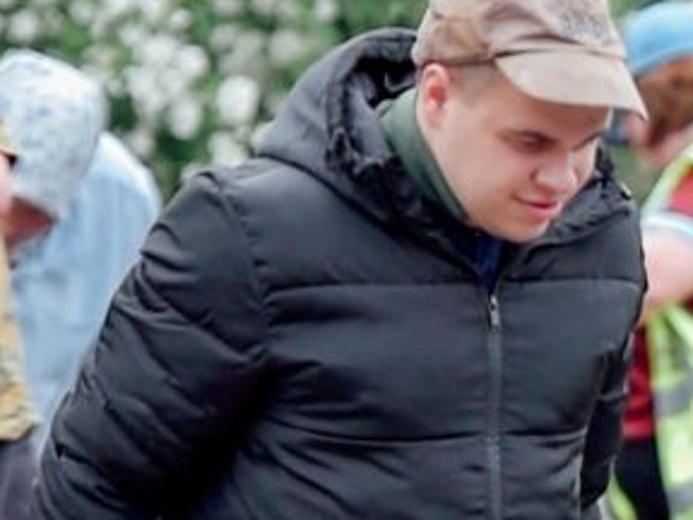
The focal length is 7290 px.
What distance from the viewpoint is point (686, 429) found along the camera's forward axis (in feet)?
36.8

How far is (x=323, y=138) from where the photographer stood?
7.75 m

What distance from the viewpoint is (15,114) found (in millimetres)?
10890

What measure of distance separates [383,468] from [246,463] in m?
0.17

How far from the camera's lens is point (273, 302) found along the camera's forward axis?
7568mm

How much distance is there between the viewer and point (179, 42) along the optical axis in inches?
562

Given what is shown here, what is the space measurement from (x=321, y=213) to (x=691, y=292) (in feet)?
11.2

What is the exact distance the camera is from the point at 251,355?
758 centimetres

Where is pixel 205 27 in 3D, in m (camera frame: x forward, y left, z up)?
(14.35, 0.28, 0.46)

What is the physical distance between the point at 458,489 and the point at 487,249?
0.88ft

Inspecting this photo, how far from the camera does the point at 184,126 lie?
14.0 meters

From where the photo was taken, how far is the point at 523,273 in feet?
25.7

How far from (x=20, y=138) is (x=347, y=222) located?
320cm

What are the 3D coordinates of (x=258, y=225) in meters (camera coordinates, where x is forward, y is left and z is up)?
(7.57, 0.09, 0.04)

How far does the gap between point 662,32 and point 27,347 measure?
1109mm

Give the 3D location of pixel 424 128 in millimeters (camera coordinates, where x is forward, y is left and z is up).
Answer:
(7648, -82, 137)

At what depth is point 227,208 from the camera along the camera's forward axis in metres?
7.60

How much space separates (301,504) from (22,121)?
3246 millimetres
